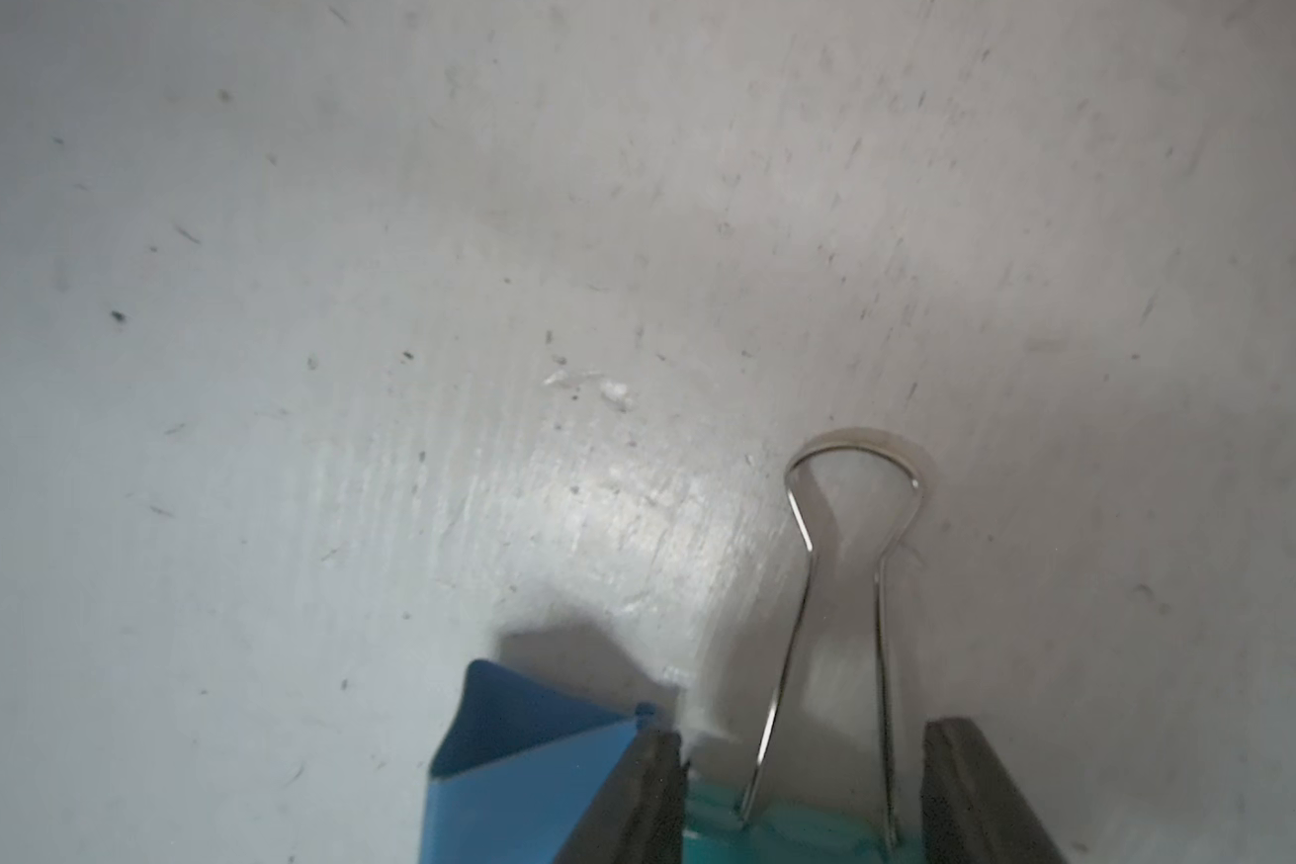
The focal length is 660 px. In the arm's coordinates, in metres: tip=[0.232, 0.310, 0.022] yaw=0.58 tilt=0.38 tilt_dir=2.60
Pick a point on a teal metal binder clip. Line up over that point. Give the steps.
Teal metal binder clip: pixel (800, 862)
Where the gripper would land: (777, 706)
Offset right in the picture ≈ 0.004 m
Offset up in the picture ≈ -0.016 m
Picture right, in the arm's axes = (cos(yaw), sin(yaw)) = (cos(0.58), sin(0.58)) = (0.836, 0.548)
Picture up, in the arm's axes = (-sin(yaw), cos(yaw)) = (-0.548, 0.836)
Move = offset right × picture right + offset up × picture up = 0.004 × (0.836, 0.548) + (-0.016) × (-0.548, 0.836) = (0.012, -0.011) m
Goal = tip + move = (0.232, 0.310) + (0.012, -0.011) = (0.244, 0.299) m
Length of the move = √(0.012² + (-0.011)²) = 0.016 m
Lined up before the move (within 0.02 m)? 0.016 < 0.02, so yes
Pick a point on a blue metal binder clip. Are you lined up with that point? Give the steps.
Blue metal binder clip: pixel (522, 751)
Where the gripper would land: (777, 706)
Offset right in the picture ≈ -0.035 m
Offset up in the picture ≈ -0.001 m
Picture right, in the arm's axes = (cos(yaw), sin(yaw)) = (cos(0.58), sin(0.58)) = (0.836, 0.548)
Picture up, in the arm's axes = (-sin(yaw), cos(yaw)) = (-0.548, 0.836)
Move = offset right × picture right + offset up × picture up = -0.035 × (0.836, 0.548) + (-0.001) × (-0.548, 0.836) = (-0.029, -0.020) m
Goal = tip + move = (0.232, 0.310) + (-0.029, -0.020) = (0.203, 0.290) m
Length of the move = √((-0.029)² + (-0.020)²) = 0.035 m
Lined up (within 0.02 m)? 0.035 ≥ 0.02, so no
